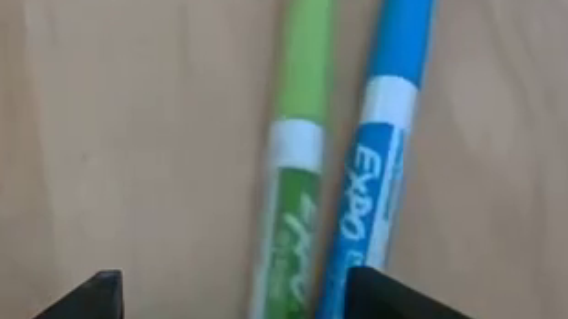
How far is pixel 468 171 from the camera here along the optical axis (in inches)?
5.35

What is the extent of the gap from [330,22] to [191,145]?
0.138 ft

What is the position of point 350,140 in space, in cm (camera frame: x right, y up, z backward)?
(1.3, 0.4, -13.2)

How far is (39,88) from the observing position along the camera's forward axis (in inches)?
4.65

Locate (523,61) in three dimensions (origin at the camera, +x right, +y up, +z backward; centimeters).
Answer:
(5.4, 2.2, -15.0)

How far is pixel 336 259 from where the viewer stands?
11.5cm

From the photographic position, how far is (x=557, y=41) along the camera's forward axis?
6.09 inches

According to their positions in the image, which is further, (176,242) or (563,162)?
(563,162)

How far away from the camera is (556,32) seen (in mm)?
156

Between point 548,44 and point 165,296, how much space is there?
108 millimetres

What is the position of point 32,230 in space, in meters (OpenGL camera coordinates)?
(-0.049, -0.014, -0.108)

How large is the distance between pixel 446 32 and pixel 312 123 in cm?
4.5

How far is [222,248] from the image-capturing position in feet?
0.380

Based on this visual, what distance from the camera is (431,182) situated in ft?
0.435

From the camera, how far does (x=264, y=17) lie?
138 mm

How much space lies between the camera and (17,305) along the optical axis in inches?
4.02

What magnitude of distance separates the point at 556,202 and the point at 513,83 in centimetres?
2.9

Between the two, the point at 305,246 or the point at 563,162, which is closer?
the point at 305,246

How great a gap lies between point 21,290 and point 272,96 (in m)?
0.066

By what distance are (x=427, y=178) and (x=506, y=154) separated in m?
0.020
